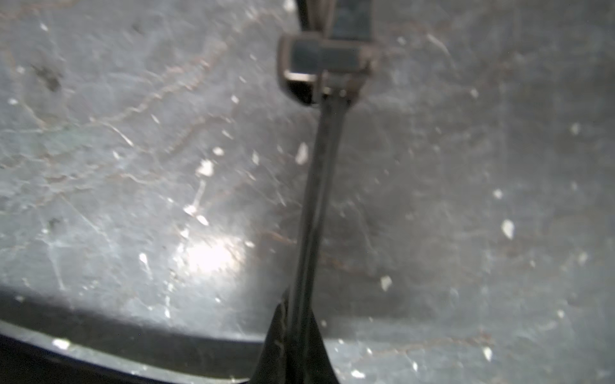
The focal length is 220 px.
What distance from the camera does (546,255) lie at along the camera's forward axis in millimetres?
86

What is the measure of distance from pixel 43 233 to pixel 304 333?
4.46 inches

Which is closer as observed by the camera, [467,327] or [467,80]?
[467,80]

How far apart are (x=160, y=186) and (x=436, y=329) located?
0.424ft

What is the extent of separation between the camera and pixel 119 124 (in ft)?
0.259

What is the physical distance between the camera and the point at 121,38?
7.3cm

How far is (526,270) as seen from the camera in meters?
0.088

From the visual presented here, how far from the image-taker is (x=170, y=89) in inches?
2.98

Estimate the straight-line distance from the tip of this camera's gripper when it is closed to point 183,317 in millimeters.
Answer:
53

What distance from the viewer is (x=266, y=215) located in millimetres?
85

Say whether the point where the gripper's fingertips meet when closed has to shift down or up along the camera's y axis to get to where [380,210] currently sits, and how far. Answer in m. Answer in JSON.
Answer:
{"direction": "up", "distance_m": 0.044}

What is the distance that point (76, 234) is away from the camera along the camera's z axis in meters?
0.089

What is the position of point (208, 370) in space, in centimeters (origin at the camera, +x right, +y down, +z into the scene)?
(-4.3, 8.0, 10.3)

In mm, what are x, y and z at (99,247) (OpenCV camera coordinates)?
(-84, 22, 90)

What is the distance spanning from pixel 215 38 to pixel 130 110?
0.039 m

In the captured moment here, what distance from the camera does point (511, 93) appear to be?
0.241 ft

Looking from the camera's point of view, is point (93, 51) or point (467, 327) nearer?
point (93, 51)

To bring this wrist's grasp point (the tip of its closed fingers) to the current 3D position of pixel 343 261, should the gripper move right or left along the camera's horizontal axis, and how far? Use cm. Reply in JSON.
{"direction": "right", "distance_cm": 1.8}

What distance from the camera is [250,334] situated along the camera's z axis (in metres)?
0.098

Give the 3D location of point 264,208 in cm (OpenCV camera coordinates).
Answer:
(-1.3, 0.6, 8.5)

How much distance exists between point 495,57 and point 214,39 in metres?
0.093

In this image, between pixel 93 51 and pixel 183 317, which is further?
pixel 183 317

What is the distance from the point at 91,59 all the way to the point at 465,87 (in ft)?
0.423

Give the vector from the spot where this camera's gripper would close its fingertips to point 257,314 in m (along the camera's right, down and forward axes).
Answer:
(-0.019, 0.000, 0.000)

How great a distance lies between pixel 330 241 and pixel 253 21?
0.078m
